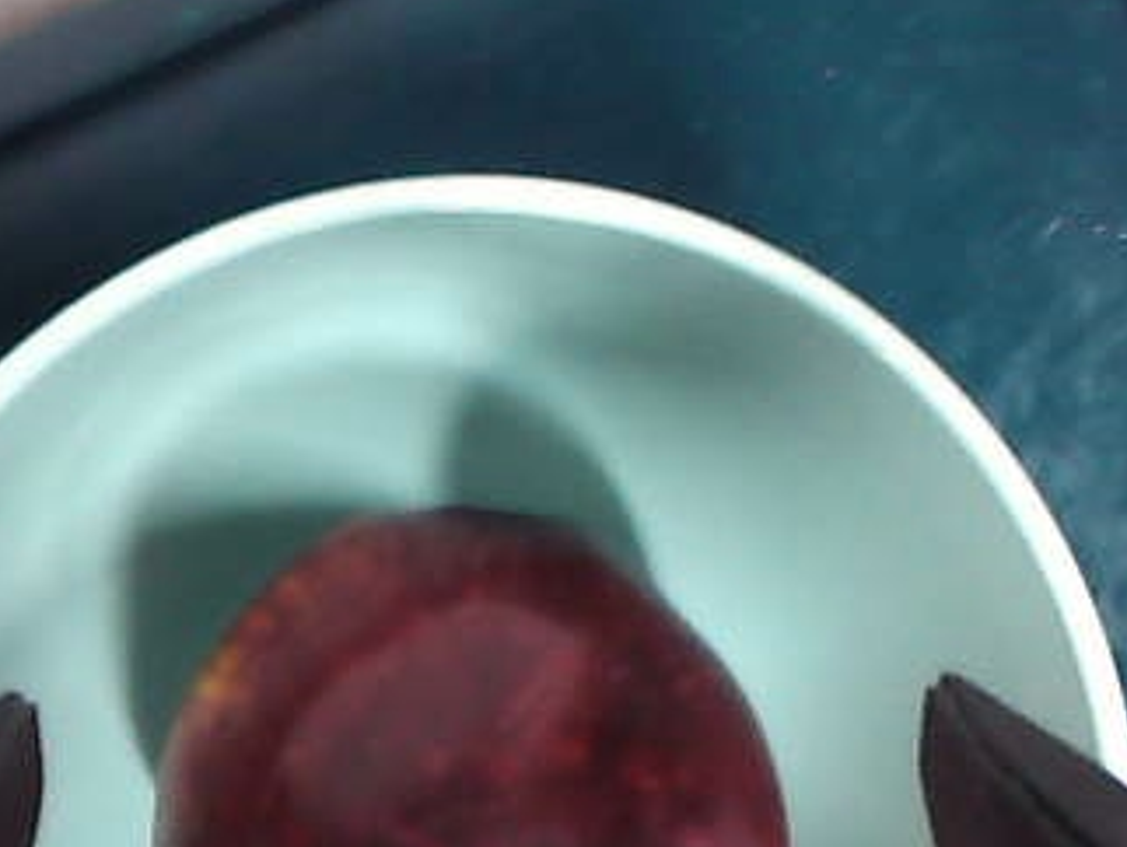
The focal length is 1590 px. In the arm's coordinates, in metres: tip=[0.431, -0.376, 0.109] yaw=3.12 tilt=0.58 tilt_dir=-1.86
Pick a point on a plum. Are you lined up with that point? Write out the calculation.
Plum: pixel (477, 831)
Going straight down, the gripper lands at: (464, 723)
Error right in the picture: about 0.001 m
Error up in the picture: about -0.009 m
Picture right, in the arm's axes = (cos(yaw), sin(yaw)) = (cos(3.12), sin(3.12)) = (-1.000, 0.022)
Picture up, in the arm's axes = (-sin(yaw), cos(yaw)) = (-0.022, -1.000)
Move = error right * picture right + error up * picture up = 0.001 * (-1.000, 0.022) + (-0.009) * (-0.022, -1.000) = (-0.001, 0.009) m
New position = tip + move = (0.431, -0.376) + (-0.001, 0.009) = (0.430, -0.367) m
Distance to move = sqrt((-0.001)^2 + 0.009^2) = 0.009 m
Lined up (within 0.02 m)? 0.009 < 0.02, so yes
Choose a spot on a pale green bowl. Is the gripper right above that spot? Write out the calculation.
Pale green bowl: pixel (880, 456)
Going straight down, the gripper lands at: (464, 723)
Error right in the picture: about 0.044 m
Error up in the picture: about 0.026 m
Picture right, in the arm's axes = (cos(yaw), sin(yaw)) = (cos(3.12), sin(3.12)) = (-1.000, 0.022)
Picture up, in the arm's axes = (-sin(yaw), cos(yaw)) = (-0.022, -1.000)
Move = error right * picture right + error up * picture up = 0.044 * (-1.000, 0.022) + 0.026 * (-0.022, -1.000) = (-0.045, -0.025) m
New position = tip + move = (0.431, -0.376) + (-0.045, -0.025) = (0.386, -0.401) m
Distance to move = sqrt((-0.045)^2 + (-0.025)^2) = 0.051 m
Lined up (within 0.02 m)? 0.051 >= 0.02, so no
